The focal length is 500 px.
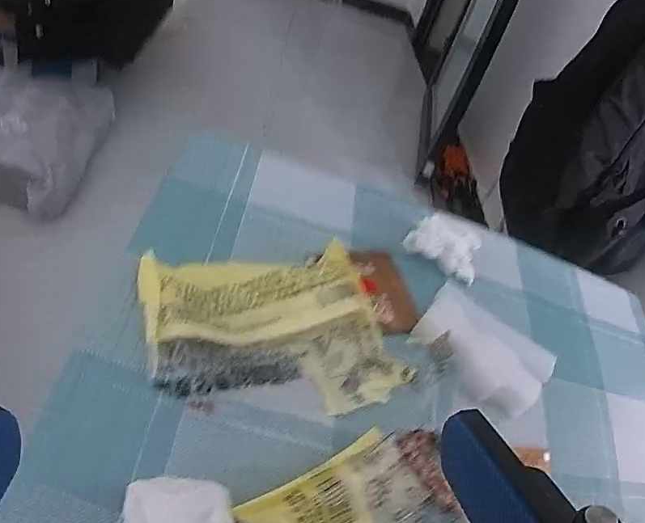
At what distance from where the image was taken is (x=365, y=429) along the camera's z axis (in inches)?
9.79

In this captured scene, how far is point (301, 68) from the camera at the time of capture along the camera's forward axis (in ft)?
5.012

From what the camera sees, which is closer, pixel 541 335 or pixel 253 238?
pixel 253 238

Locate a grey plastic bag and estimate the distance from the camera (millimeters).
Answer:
(10, 144), 704 millimeters

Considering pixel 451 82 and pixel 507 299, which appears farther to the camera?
pixel 451 82

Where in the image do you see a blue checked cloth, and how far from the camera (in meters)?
(600,370), 0.342 meters

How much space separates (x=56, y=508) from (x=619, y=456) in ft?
1.148

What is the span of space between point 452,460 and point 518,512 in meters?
0.029

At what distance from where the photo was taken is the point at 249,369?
0.247m

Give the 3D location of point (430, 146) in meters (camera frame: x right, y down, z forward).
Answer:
(0.273, -0.281, 1.199)

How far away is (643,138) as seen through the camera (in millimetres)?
490

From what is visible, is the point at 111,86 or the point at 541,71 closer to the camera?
the point at 541,71

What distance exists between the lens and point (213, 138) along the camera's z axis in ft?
1.213

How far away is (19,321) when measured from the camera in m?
0.642

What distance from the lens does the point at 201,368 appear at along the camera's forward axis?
237 mm

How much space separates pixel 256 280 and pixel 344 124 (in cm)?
113.7

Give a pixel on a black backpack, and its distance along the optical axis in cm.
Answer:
(625, 128), 49.4 cm

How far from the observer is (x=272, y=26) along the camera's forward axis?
174.3cm

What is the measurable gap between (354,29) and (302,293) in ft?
6.581

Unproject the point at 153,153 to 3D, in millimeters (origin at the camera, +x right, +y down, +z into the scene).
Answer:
(-354, -232, 1001)
